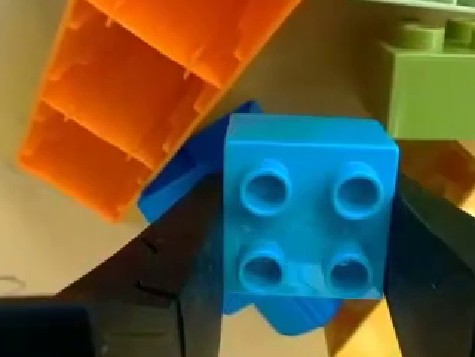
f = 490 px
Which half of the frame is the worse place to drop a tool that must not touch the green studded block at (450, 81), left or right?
right
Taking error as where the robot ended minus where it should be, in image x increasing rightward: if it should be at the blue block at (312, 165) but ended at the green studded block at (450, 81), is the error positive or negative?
positive
